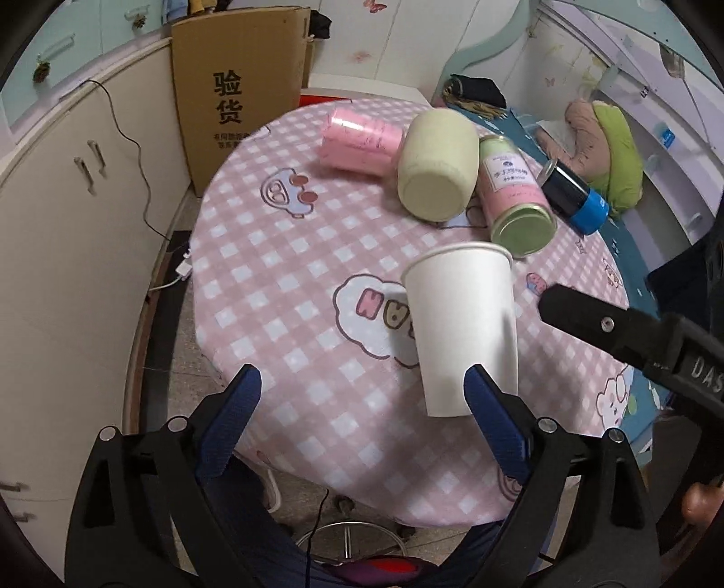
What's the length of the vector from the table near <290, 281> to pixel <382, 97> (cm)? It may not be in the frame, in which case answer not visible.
138.8 cm
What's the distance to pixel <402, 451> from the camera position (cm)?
14.7 cm
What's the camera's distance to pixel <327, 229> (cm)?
22.0 cm
